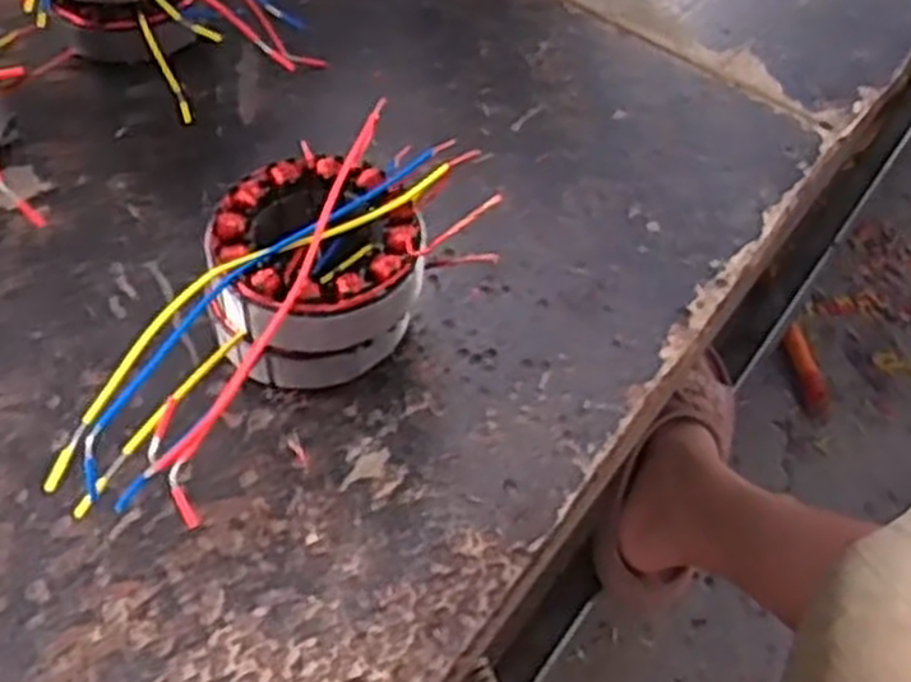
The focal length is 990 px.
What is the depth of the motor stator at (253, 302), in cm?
41.7
